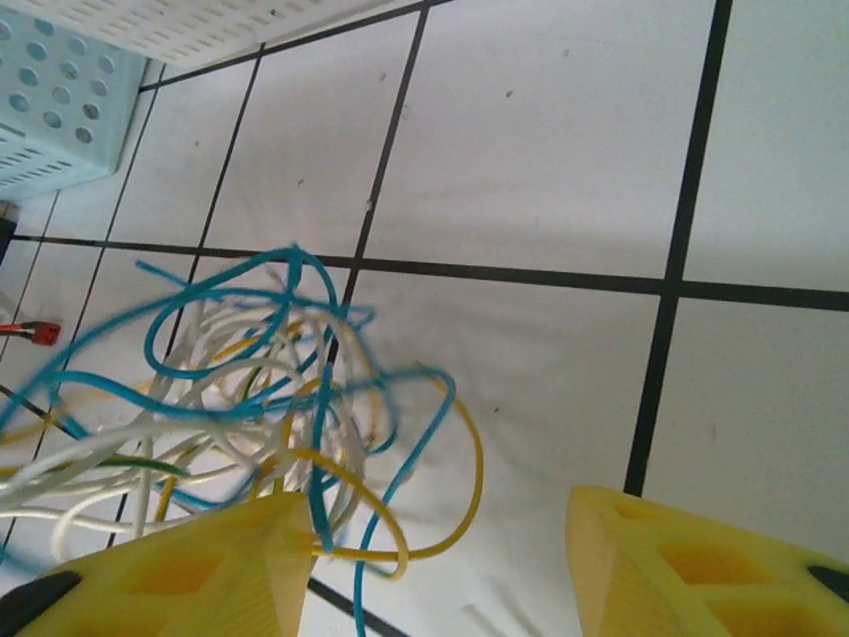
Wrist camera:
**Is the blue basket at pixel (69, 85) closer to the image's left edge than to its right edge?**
Yes

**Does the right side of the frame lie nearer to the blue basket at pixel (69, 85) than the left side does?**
No

